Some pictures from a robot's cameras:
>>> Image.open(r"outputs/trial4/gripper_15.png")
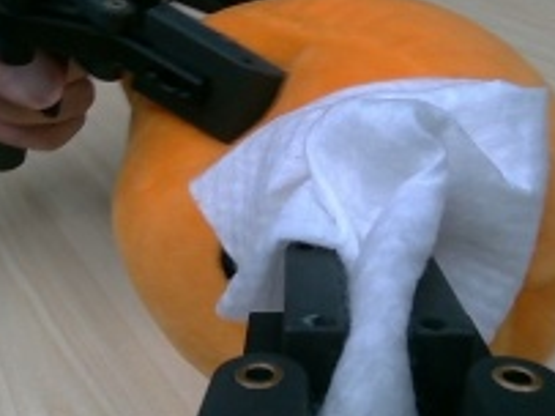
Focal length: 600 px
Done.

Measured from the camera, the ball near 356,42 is 146 millimetres away.
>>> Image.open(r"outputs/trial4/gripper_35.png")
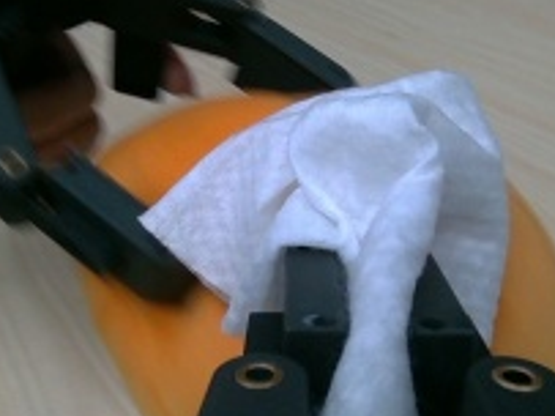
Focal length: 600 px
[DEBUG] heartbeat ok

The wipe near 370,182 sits 90 millimetres from the camera.
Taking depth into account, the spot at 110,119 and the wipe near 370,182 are 316 millimetres apart.
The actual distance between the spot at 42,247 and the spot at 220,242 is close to 217 millimetres.
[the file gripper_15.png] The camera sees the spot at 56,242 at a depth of 268 millimetres.
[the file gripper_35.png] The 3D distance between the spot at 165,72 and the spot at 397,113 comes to 139 millimetres.
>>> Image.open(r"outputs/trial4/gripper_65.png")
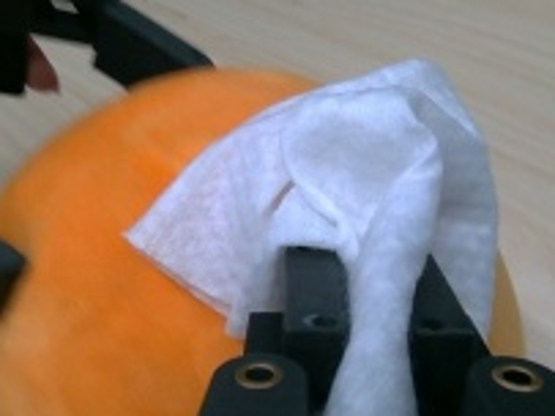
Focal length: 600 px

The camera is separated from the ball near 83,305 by 99 millimetres.
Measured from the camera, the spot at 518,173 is 250 millimetres away.
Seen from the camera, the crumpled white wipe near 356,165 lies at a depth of 89 millimetres.
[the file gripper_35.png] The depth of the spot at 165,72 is 211 millimetres.
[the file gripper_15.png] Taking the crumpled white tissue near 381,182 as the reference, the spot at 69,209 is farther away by 192 millimetres.
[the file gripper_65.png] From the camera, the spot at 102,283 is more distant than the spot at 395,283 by 21 millimetres.
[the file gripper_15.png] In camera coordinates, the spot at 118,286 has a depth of 242 millimetres.
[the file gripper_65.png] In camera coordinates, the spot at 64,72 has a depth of 392 millimetres.
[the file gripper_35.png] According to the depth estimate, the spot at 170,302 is 109 millimetres from the camera.
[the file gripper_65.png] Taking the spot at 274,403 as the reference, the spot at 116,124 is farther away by 70 millimetres.
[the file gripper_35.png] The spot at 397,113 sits 89 millimetres from the camera.
